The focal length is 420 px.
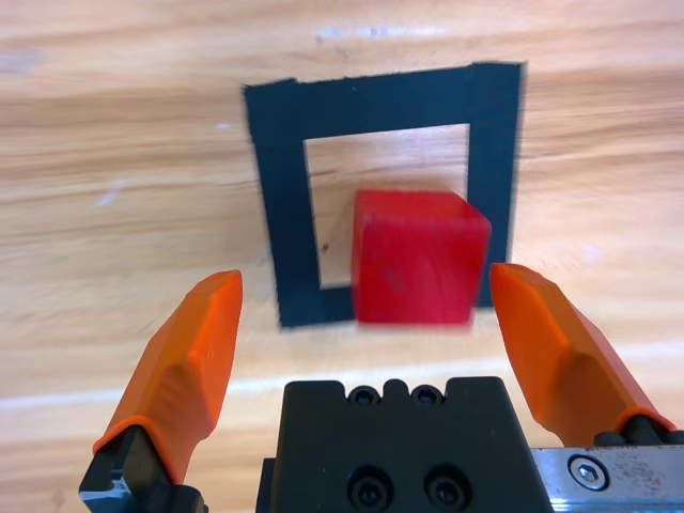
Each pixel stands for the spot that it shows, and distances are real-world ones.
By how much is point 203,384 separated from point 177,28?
0.397ft

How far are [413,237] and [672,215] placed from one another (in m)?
0.125

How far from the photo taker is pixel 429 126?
0.159 meters

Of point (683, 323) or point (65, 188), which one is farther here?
point (683, 323)

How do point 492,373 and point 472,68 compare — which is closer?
point 472,68

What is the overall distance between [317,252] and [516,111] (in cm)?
9.5

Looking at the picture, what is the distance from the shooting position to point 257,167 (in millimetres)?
163

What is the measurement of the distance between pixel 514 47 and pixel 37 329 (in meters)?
0.230

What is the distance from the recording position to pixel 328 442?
69 mm

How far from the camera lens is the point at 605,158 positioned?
6.49 inches

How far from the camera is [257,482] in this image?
228 millimetres

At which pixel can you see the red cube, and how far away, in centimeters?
[416, 257], 13.5 centimeters

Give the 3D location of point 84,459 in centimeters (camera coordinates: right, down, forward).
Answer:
(-13.5, 10.5, 21.9)

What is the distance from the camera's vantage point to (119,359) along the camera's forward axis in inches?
7.71

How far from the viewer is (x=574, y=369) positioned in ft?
0.304

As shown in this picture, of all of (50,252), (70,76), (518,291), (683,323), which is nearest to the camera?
(518,291)

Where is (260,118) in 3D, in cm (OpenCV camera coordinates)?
(-3.0, -5.3, 15.6)

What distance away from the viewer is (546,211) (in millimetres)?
173
